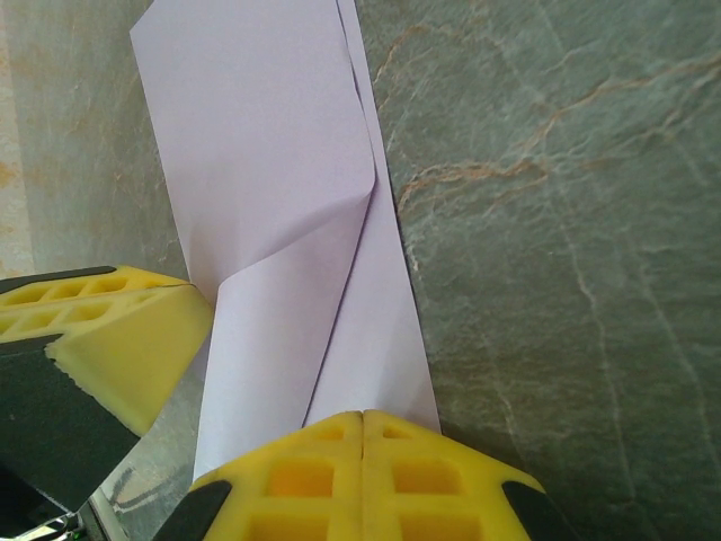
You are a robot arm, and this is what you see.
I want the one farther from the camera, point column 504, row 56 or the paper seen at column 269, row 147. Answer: The farther one is the paper seen at column 269, row 147.
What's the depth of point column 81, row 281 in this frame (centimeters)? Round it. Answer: Its depth is about 14 cm.
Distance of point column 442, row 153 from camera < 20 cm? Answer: yes
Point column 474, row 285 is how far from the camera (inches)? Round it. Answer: I'd estimate 3 in.
